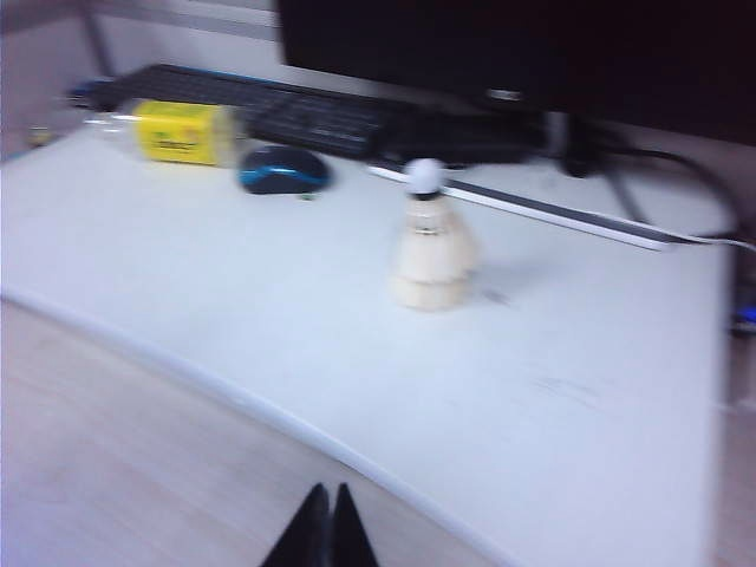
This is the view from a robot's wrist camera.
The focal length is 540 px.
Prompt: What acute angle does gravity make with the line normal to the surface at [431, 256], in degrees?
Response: 69

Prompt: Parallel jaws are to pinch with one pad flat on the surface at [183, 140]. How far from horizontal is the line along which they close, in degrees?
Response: 4

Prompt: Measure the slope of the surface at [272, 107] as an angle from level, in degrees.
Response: 1

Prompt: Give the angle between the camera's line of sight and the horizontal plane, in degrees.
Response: 39

